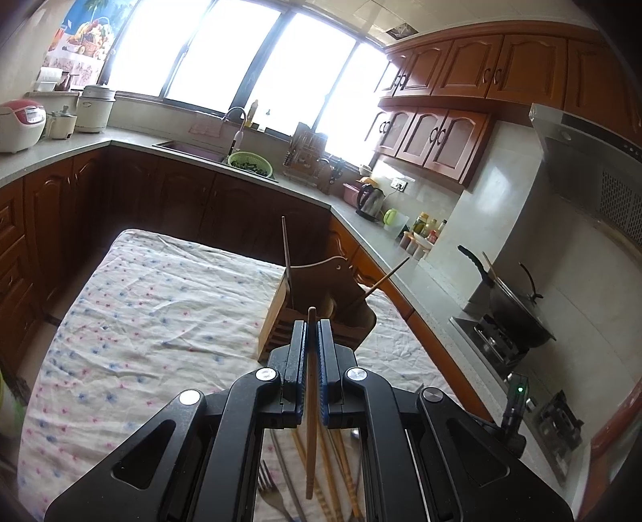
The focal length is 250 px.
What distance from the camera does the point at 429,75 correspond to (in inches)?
41.52

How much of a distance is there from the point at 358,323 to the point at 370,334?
0.666 ft

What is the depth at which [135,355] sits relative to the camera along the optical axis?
26.1 centimetres

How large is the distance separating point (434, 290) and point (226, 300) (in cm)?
81.3

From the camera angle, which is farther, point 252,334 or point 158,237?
point 158,237

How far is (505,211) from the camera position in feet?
2.506

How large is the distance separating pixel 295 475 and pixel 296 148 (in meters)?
1.771

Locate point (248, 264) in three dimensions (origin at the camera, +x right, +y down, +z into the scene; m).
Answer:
(-0.146, 0.002, 0.592)

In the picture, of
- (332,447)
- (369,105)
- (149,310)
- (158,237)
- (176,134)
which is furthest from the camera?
(369,105)

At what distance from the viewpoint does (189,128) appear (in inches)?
58.12

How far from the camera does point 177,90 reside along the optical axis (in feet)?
4.733

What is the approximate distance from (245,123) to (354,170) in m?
1.022

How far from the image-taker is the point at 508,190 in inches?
29.75

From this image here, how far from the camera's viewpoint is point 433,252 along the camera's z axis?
1103 millimetres

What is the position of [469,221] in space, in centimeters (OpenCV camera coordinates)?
(72.5, -19.0, 93.8)

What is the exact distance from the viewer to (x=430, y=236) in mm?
1284

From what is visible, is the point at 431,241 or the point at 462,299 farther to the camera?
the point at 431,241

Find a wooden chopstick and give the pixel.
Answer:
(311, 422)
